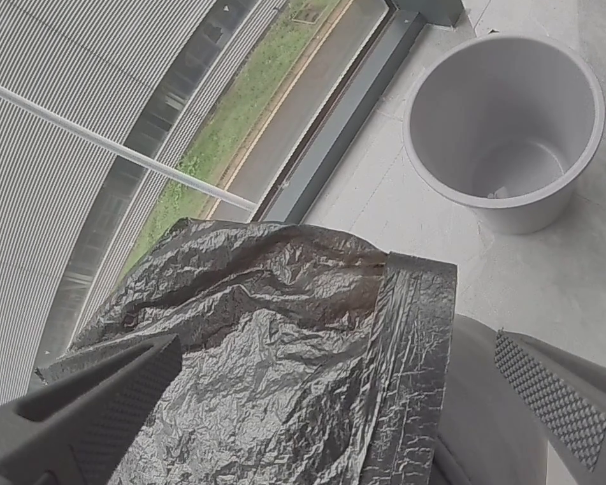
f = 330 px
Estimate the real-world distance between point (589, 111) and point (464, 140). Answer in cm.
21.2

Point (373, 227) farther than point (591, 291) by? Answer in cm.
26.4

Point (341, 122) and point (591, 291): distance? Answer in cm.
57.4

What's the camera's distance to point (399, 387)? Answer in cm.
10.5

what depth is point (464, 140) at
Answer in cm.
45.6

